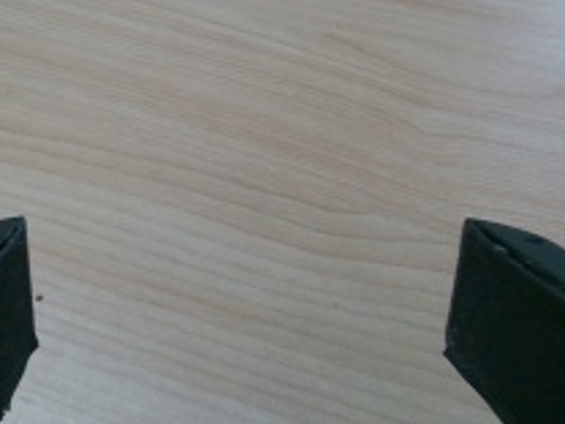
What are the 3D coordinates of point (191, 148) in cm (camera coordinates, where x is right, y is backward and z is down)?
(-3.3, -20.9, -2.3)

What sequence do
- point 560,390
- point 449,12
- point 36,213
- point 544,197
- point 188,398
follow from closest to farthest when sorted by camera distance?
point 560,390 < point 188,398 < point 36,213 < point 544,197 < point 449,12

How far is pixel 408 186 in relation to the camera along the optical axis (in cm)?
21.0

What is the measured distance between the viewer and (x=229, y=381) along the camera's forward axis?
156mm

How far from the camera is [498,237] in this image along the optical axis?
9.4 cm

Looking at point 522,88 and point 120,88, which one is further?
point 522,88

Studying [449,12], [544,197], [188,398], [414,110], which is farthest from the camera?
[449,12]

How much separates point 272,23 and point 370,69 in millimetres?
49

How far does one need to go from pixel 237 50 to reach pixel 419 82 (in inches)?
2.95

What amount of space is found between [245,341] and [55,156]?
0.312 ft

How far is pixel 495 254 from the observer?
0.300 ft

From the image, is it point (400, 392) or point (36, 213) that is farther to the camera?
point (36, 213)

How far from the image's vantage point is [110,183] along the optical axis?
0.19 meters

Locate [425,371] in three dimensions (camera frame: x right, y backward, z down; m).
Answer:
(0.037, -0.166, 0.043)

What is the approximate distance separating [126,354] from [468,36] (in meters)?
0.21

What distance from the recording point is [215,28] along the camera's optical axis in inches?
10.14

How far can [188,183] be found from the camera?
0.20m

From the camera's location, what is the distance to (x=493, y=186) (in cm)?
21.5

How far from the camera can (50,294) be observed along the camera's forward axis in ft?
0.54

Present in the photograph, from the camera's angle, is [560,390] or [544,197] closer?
[560,390]

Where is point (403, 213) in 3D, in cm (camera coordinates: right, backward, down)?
(3.8, -20.2, 0.0)

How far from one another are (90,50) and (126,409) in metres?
0.16

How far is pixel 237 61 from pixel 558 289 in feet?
0.61
